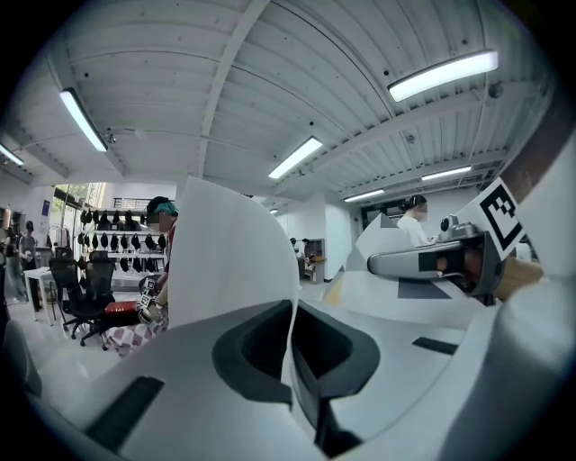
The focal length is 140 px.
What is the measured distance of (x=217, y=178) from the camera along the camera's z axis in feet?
10.340

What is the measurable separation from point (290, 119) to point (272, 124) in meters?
0.279

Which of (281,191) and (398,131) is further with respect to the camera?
(281,191)

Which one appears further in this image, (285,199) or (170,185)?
(285,199)

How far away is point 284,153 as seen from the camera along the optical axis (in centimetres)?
240.1

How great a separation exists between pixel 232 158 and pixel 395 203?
17.341ft

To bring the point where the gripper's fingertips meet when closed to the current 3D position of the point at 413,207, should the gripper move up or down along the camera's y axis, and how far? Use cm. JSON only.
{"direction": "up", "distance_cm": 29.4}

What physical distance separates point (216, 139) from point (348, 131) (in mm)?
2153

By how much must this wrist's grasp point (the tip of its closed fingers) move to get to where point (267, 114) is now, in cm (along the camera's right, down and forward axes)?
(-31.6, -165.0, 138.7)

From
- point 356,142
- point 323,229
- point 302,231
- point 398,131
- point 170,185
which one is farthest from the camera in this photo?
point 302,231

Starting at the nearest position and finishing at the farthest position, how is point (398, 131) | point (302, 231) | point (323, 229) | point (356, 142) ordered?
point (398, 131) < point (356, 142) < point (323, 229) < point (302, 231)

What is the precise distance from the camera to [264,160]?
262.9 cm

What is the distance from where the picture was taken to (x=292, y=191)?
4.356 m

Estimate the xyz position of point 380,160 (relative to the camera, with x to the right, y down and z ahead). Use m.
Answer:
(1.984, -1.578, 2.480)

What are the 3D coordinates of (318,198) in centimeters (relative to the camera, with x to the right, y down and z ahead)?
(88.8, -107.3, 423.1)

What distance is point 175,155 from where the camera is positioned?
1972 mm

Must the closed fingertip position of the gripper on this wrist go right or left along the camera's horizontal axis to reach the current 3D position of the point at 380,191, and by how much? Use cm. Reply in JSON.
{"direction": "right", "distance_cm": 234.1}

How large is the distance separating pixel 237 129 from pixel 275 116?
0.632 metres

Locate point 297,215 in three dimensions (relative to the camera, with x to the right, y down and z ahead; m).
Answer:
(0.259, -0.601, 4.956)

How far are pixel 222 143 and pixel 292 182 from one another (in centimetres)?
190.4

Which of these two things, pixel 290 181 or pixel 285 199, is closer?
pixel 290 181

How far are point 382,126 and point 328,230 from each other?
9.819ft

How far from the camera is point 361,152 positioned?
2302 millimetres

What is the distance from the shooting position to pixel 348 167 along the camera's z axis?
9.539 feet

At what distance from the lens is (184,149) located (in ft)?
6.251

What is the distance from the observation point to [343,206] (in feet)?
15.029

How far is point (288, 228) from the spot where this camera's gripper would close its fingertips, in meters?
5.203
